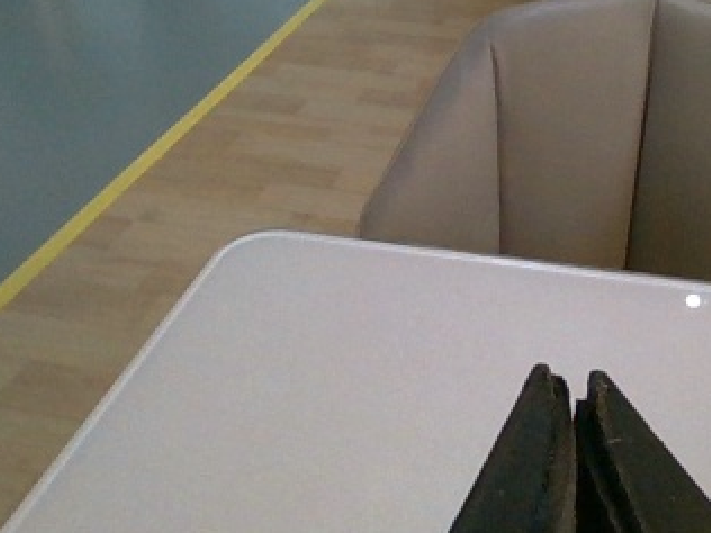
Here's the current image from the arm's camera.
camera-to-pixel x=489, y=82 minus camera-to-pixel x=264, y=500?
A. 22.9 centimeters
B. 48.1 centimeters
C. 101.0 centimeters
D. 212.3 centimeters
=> A.
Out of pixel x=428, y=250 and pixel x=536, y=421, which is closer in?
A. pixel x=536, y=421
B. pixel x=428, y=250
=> A.
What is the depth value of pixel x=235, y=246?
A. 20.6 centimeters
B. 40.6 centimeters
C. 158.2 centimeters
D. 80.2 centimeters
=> D.
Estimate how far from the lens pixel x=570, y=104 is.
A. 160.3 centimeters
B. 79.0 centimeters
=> B.
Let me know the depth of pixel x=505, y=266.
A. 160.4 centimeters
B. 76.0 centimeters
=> B.
